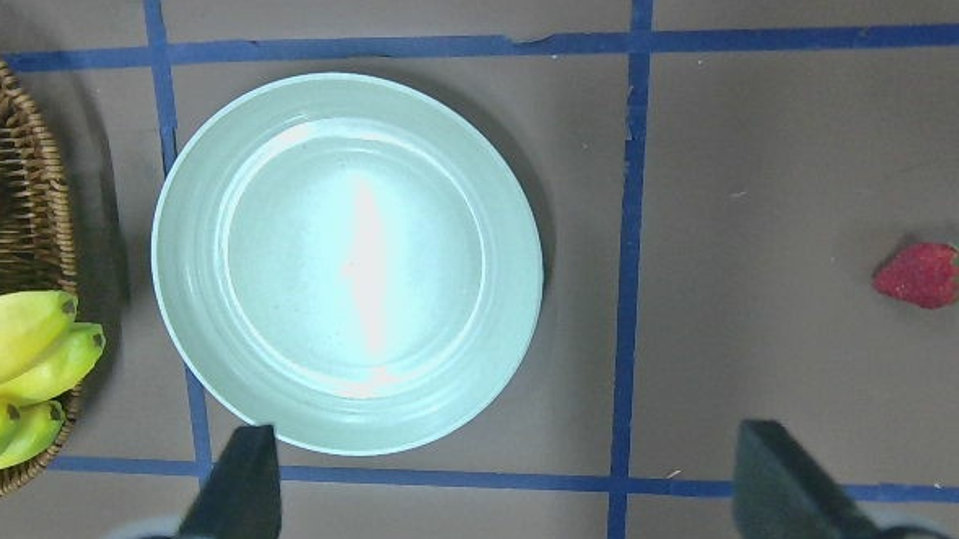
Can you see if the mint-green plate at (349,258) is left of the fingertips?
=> yep
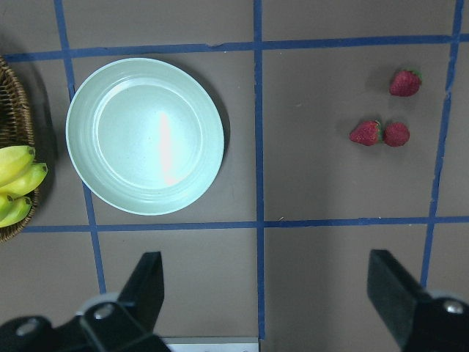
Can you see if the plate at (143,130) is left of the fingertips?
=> yep
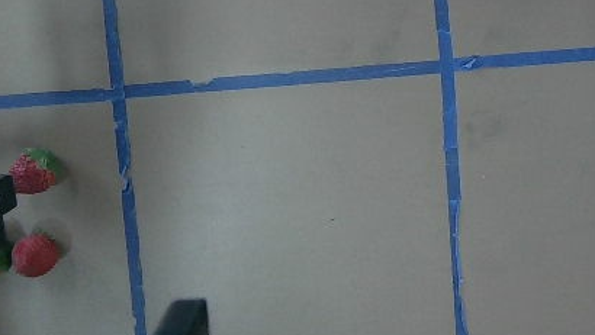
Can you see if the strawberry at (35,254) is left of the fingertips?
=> yep
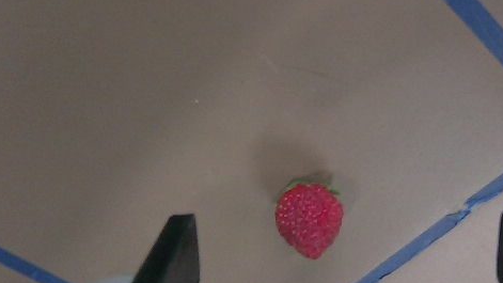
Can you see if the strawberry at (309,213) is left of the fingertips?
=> yep
